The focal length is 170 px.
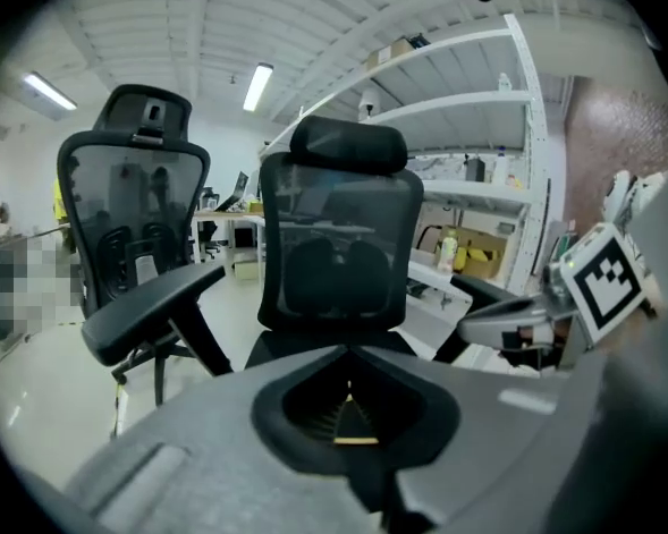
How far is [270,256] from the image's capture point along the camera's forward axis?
0.46 m

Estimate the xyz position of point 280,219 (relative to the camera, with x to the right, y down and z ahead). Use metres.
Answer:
(-0.149, -0.133, 0.457)

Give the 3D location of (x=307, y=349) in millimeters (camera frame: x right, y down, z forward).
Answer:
(-73, 230, 446)

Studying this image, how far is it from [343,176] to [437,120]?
70.3cm

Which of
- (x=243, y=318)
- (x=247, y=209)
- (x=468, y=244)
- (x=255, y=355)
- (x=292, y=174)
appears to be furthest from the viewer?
(x=247, y=209)

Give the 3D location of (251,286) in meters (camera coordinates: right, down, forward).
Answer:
(-0.860, 0.202, 1.682)

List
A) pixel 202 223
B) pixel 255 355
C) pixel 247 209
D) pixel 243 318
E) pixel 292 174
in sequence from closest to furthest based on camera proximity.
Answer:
pixel 255 355, pixel 292 174, pixel 243 318, pixel 247 209, pixel 202 223

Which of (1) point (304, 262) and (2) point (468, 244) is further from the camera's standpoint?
(2) point (468, 244)

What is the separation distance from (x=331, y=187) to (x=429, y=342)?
2.981 feet

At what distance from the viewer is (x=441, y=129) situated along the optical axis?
69.6cm

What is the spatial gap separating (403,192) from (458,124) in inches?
26.00

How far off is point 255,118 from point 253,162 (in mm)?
885

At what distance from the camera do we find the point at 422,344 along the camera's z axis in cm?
81.4

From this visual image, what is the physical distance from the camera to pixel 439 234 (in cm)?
143.2

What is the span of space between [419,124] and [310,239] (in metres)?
0.91

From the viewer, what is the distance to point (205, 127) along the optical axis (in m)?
1.98

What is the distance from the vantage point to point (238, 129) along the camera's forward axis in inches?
91.32

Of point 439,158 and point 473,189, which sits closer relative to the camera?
point 473,189

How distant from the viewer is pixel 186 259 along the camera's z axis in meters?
0.57

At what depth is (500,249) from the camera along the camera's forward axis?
60.1cm

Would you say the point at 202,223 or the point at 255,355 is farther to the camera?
the point at 202,223

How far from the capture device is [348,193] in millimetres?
474

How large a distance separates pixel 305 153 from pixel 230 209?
1653mm
